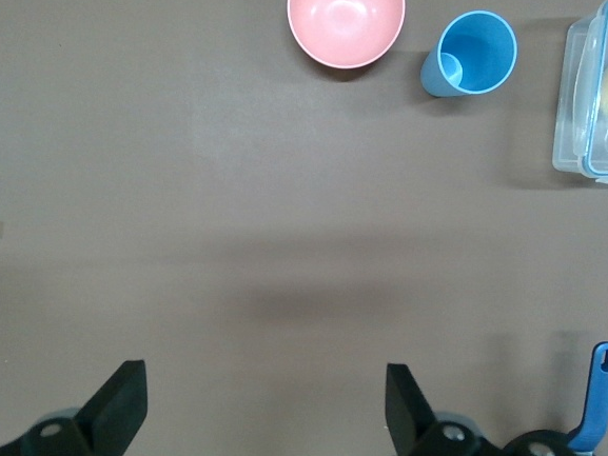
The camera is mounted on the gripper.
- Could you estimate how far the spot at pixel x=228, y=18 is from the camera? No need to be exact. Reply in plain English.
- From where the picture was taken, the spot at pixel x=228, y=18 is about 51cm away.
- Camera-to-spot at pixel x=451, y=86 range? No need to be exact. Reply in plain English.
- The z-distance from the camera to the spot at pixel x=451, y=86 is 44cm.
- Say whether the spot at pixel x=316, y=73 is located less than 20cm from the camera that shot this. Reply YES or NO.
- NO
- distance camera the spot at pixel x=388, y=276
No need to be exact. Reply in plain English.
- The depth of the spot at pixel x=388, y=276 is 56cm.
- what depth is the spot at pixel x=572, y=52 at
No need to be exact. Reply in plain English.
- Measured from the camera, the spot at pixel x=572, y=52 is 51cm away.
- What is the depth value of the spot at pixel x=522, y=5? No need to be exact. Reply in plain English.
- The distance between the lens and the spot at pixel x=522, y=5 is 51cm.
